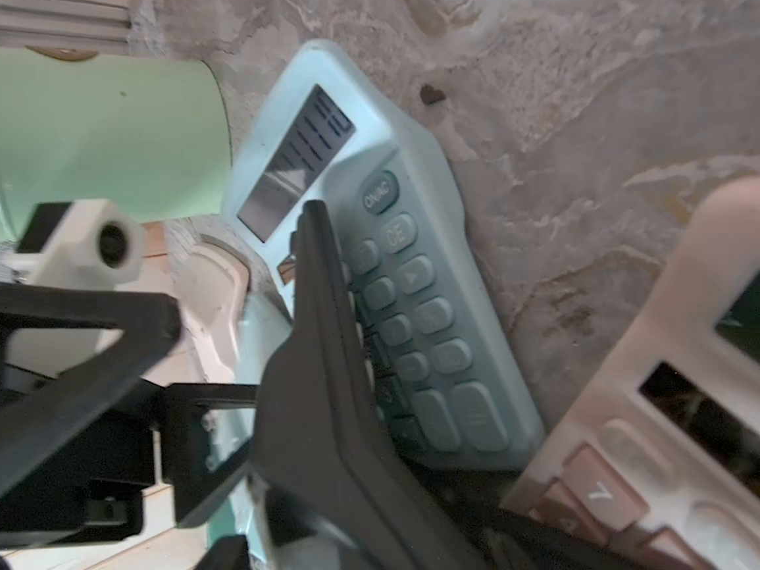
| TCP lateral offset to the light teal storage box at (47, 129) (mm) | 181 left |
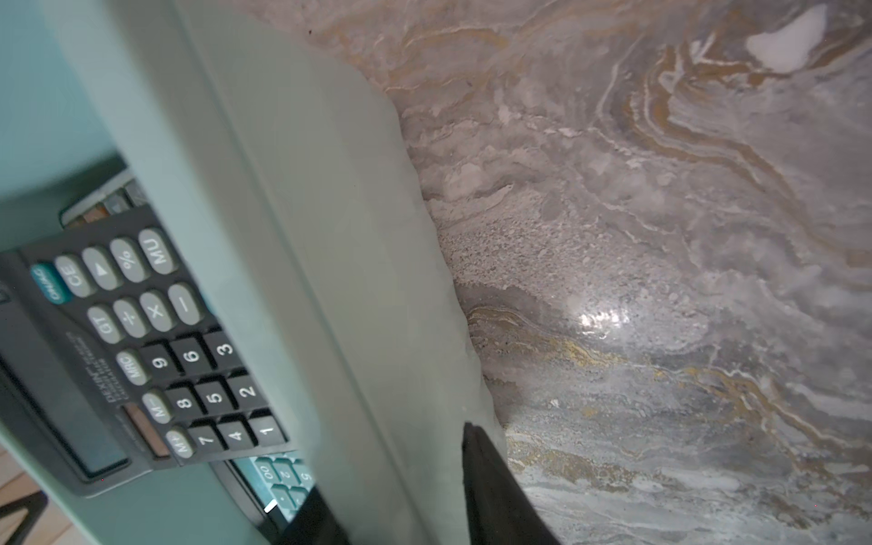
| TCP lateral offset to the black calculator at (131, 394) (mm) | 143 left |
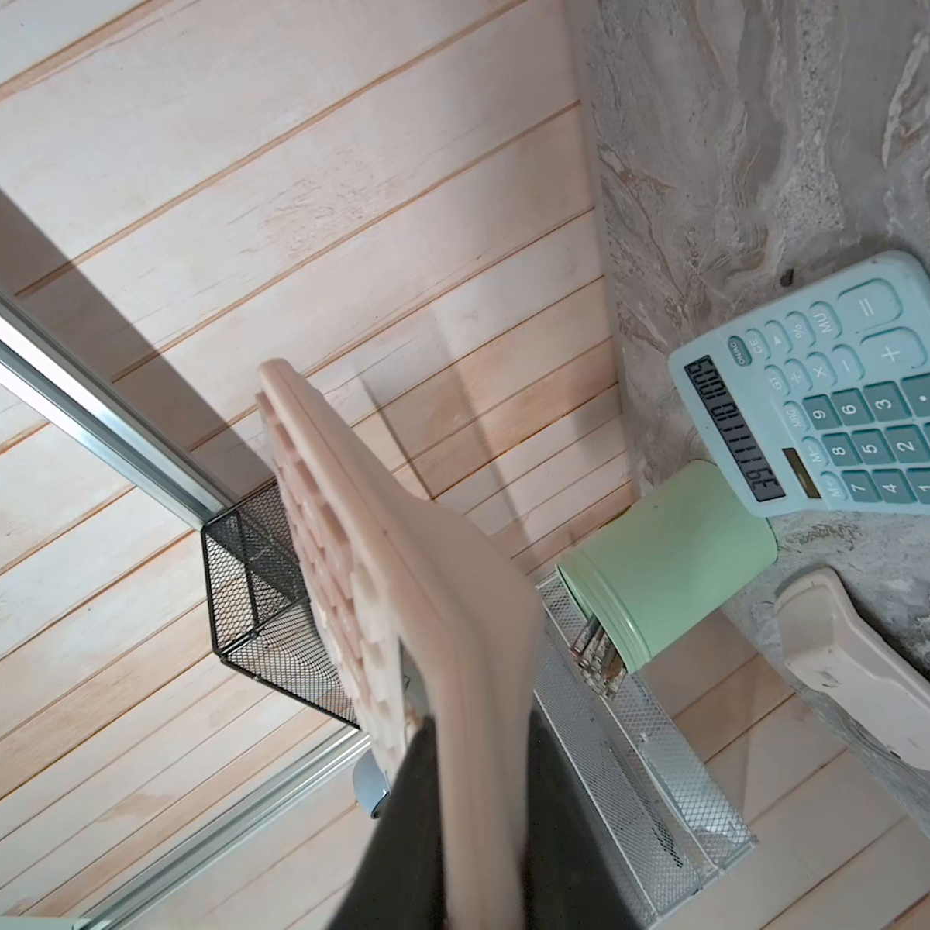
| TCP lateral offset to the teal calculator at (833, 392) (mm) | 174 right |
